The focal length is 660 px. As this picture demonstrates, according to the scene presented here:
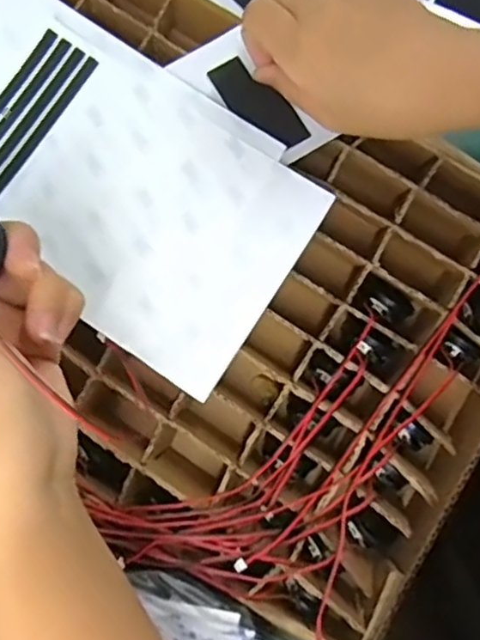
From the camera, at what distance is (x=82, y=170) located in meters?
0.340

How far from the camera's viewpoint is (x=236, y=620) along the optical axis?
0.323 meters

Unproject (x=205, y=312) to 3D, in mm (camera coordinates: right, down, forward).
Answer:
(-18, -5, 337)

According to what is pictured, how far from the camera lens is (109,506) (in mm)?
329

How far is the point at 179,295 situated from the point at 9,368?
0.426 feet

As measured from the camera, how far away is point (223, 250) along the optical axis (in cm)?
34.0

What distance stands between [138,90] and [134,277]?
3.98 inches

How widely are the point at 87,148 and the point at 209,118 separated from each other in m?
0.067

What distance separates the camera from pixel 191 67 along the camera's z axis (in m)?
0.347

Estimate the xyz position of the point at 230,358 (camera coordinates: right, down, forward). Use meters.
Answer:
(-0.005, 0.018, 0.335)

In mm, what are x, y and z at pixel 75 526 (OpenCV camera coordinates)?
(-59, 73, 246)

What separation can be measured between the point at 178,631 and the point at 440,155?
264 mm

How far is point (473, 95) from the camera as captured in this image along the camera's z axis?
0.302 meters

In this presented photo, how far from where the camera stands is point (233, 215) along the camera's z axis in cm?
34.0

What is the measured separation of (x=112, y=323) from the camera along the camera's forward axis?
13.11 inches

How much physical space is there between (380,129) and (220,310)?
0.391ft

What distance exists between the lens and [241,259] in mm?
340

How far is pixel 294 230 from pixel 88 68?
0.142 meters
